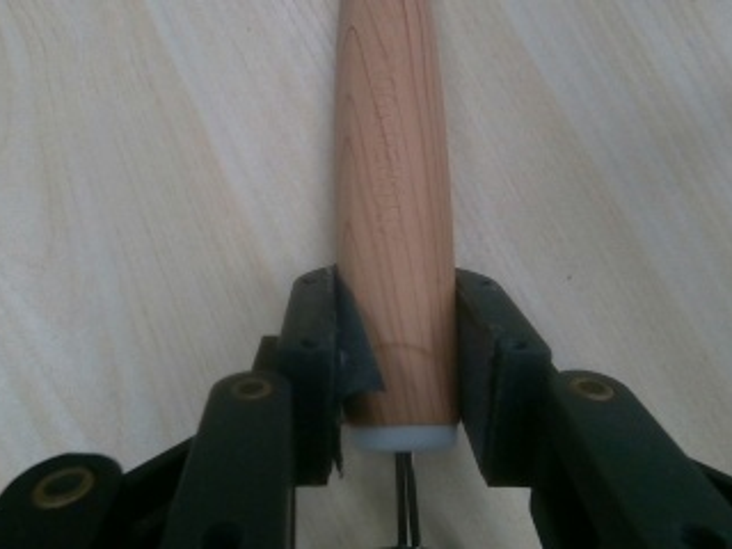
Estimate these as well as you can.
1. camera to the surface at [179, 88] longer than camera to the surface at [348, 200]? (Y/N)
Y
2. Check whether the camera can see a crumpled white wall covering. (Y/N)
N
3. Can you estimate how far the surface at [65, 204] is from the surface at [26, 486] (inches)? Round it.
3 inches
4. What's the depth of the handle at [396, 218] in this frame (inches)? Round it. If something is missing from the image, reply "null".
3 inches
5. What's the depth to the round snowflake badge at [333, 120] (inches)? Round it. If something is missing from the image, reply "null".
null
